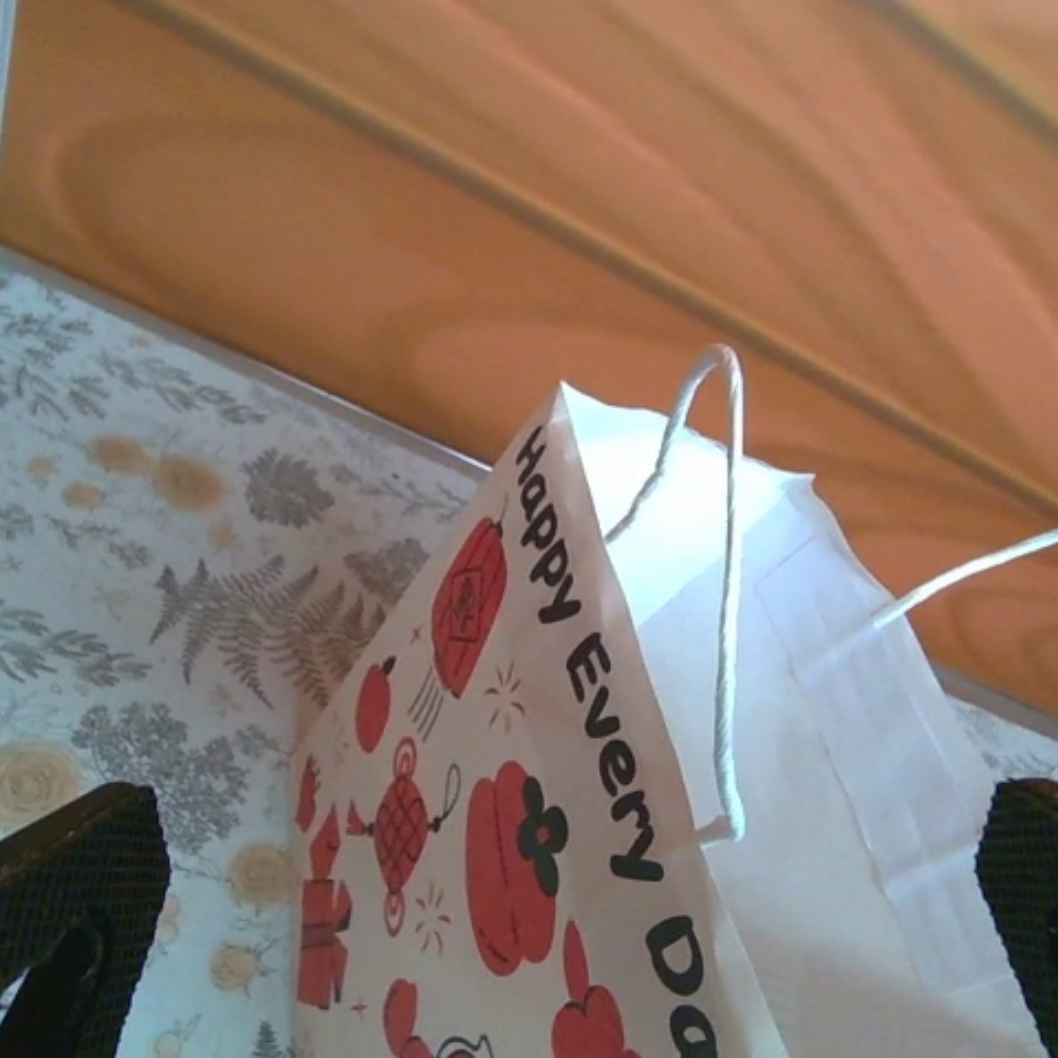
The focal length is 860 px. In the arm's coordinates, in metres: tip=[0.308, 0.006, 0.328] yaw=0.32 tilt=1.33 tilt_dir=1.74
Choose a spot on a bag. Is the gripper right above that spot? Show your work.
Bag: at (519, 891)
Spot straight below the gripper: below the image
Offset right in the image: about 0.059 m
Offset up in the image: about 0.054 m
Image right, in the arm's axes = (cos(yaw), sin(yaw)) = (cos(0.32), sin(0.32)) = (0.949, 0.315)
Image up, in the arm's axes = (-sin(yaw), cos(yaw)) = (-0.315, 0.949)
Move = offset right * image right + offset up * image up = 0.059 * (0.949, 0.315) + 0.054 * (-0.315, 0.949) = (0.039, 0.070) m
Goal = tip + move = (0.308, 0.006) + (0.039, 0.070) = (0.347, 0.076) m
Distance to move = sqrt(0.039^2 + 0.070^2) = 0.080 m
Lined up (within 0.02 m)? 0.080 >= 0.02, so no
